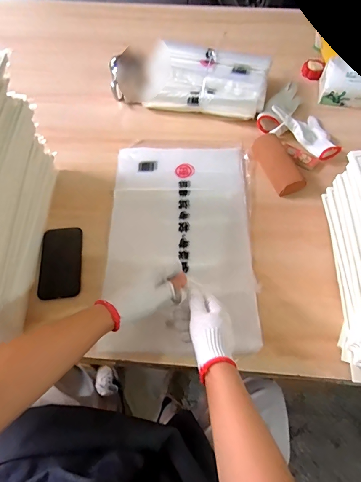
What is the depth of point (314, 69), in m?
0.948
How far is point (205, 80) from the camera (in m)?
0.792
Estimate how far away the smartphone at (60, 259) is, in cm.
66.1
